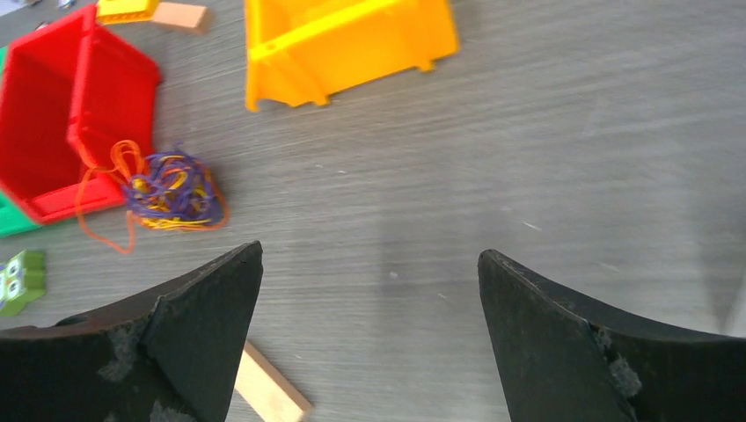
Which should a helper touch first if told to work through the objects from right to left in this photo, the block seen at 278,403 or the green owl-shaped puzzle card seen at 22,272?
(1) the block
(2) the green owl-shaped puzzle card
(1) the block
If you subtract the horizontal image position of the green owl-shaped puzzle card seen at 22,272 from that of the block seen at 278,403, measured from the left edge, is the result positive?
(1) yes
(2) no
(1) yes
